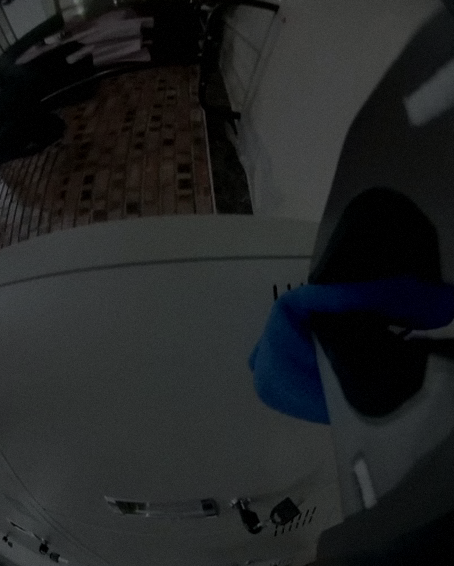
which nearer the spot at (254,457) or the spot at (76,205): The spot at (254,457).
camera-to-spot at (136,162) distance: 21 inches.
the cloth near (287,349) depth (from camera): 4 inches.
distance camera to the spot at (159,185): 22 inches.
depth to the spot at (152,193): 21 inches.
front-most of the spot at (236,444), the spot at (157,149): The spot at (236,444).
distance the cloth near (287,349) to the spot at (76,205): 31 inches.
